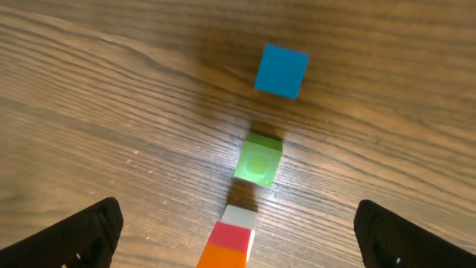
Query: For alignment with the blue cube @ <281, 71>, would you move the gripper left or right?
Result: Right.
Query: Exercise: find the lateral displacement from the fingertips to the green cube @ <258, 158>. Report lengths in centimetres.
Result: Right: 1.2 centimetres.
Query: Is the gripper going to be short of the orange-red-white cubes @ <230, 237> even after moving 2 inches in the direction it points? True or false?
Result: False.
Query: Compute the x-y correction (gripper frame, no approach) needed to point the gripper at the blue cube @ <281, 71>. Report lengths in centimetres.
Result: Right: 2.6 centimetres; up: 3.8 centimetres.
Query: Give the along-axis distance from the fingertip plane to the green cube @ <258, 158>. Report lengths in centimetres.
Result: About 5.7 centimetres.
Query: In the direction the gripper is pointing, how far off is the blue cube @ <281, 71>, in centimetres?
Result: About 7.8 centimetres.
